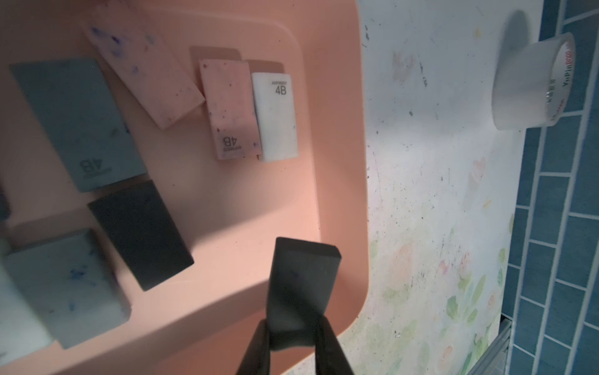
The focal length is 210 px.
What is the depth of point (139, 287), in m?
0.107
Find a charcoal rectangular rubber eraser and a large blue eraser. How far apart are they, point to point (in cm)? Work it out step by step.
Charcoal rectangular rubber eraser: pixel (132, 215), depth ≈ 9.1 cm
Large blue eraser: pixel (61, 274), depth ≈ 8.3 cm
Offset across the image ≈ 3.1 cm
Depth offset = 9.1 − 8.3 = 0.8 cm
Distance = √(offset across the image² + depth offset²) = √(3.1² + 0.8²) = 3.2 cm
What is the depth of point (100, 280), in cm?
9.1
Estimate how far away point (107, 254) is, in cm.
9.9
